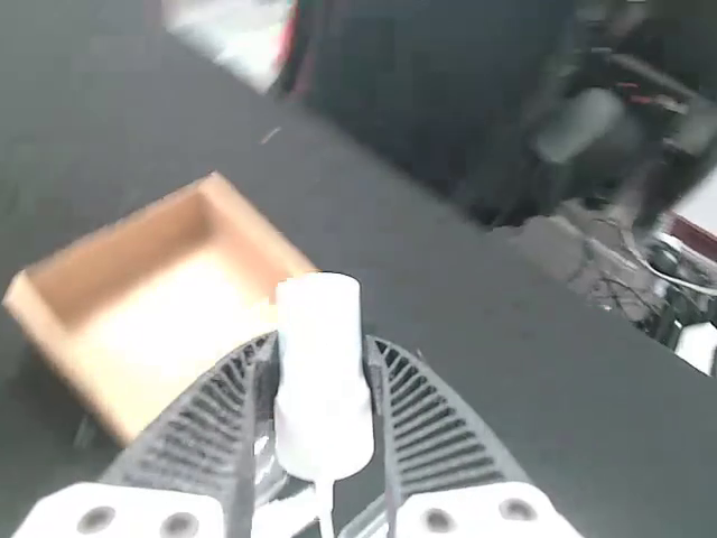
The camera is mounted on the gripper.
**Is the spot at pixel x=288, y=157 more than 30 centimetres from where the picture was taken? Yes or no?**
yes

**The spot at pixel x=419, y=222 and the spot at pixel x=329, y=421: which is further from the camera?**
the spot at pixel x=419, y=222

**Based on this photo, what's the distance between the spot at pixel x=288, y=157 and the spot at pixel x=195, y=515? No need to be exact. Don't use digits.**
forty-five centimetres

